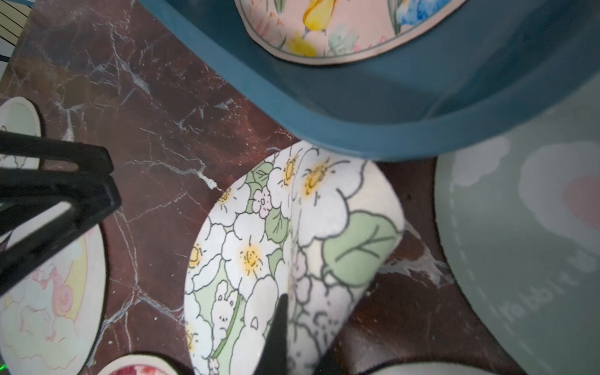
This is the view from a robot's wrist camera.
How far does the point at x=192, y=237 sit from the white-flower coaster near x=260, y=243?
About 0.060 m apart.

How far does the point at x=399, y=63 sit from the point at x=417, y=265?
About 0.103 m apart.

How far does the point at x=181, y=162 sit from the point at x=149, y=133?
About 0.048 m apart.

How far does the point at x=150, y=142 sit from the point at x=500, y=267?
About 0.249 m apart.

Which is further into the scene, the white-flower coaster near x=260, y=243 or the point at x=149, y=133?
I'd go with the point at x=149, y=133.

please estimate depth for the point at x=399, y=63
Its depth is about 0.119 m.

